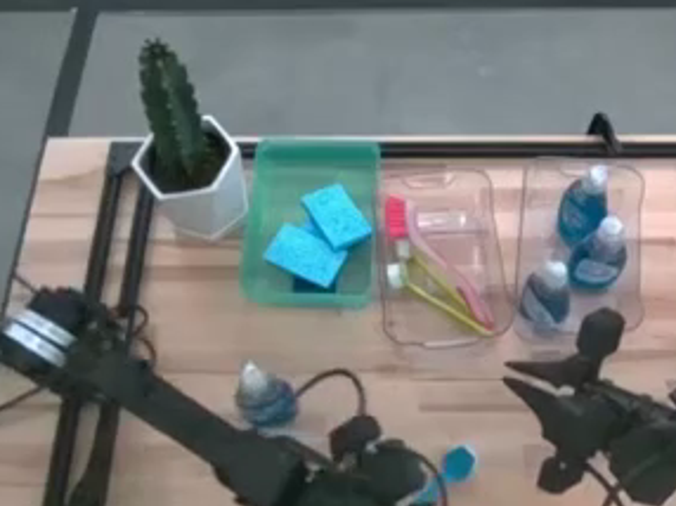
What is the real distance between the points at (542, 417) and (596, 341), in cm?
10.1
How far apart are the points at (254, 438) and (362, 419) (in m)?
0.184
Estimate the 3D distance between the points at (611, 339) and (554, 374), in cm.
6.6
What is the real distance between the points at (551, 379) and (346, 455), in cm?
28.2
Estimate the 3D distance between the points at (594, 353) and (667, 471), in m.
0.136
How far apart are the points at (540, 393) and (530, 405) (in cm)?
2.2
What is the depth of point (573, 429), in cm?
67.0
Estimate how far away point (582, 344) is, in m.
0.717
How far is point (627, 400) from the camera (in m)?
0.716
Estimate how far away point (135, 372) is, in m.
0.669
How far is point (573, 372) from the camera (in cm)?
73.5
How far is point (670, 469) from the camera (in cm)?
61.2
